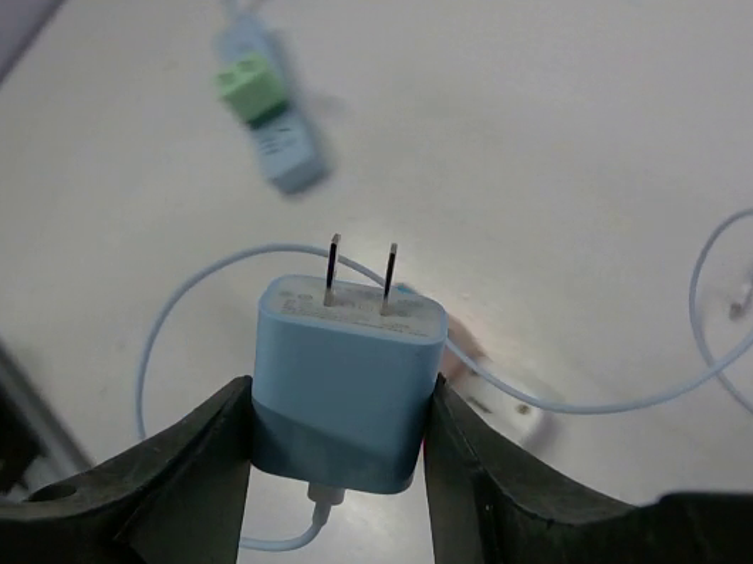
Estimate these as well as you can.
the green plug near (250,87) measured width - 4.3 cm
the green plug near (250,87) range from camera - 40.8 cm
